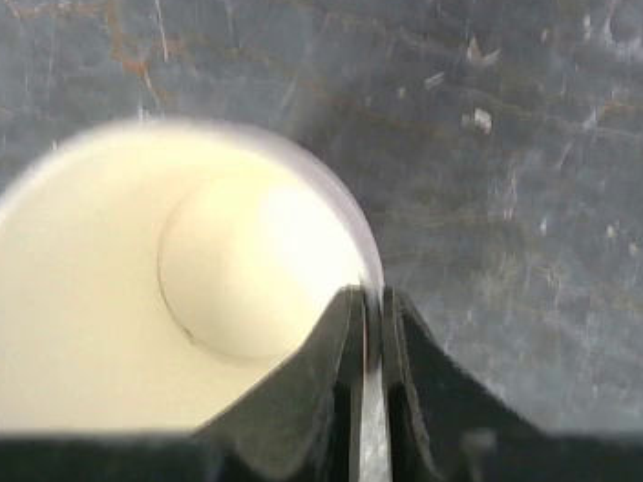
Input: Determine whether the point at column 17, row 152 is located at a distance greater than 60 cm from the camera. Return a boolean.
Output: false
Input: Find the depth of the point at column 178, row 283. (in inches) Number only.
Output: 8.9
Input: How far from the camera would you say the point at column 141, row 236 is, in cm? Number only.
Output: 20.6
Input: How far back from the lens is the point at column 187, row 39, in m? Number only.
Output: 0.274
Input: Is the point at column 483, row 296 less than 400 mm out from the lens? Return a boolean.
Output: true
